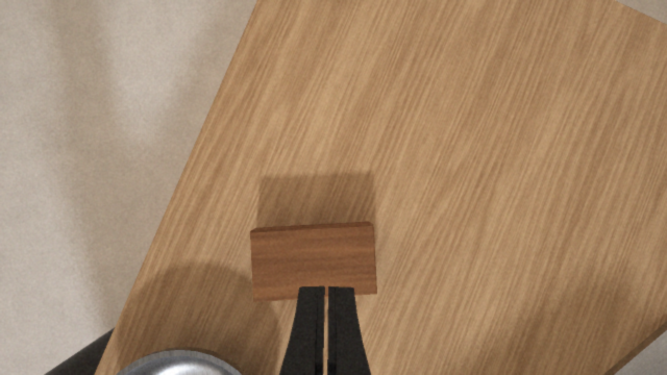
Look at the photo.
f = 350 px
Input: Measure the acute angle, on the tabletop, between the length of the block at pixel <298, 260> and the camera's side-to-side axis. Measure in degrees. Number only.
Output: 3
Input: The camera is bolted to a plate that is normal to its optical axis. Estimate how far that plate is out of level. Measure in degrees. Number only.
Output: 3
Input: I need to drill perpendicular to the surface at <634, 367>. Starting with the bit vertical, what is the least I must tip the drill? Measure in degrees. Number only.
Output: 1
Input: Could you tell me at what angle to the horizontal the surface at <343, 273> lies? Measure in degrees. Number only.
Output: 0
